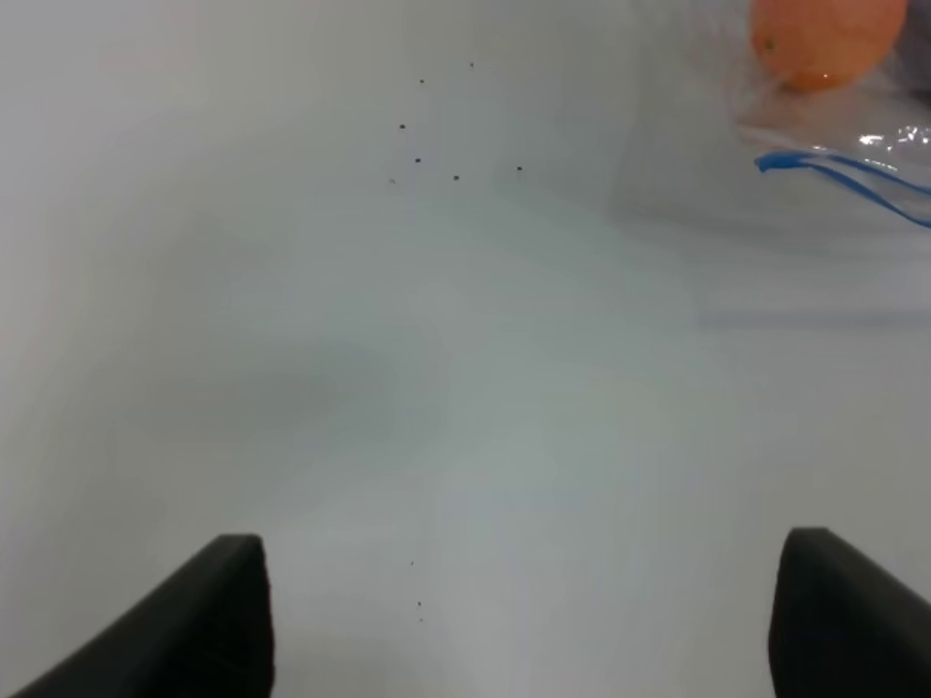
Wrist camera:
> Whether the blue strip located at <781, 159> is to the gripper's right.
yes
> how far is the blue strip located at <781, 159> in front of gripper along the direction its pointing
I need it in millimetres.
392 mm forward.
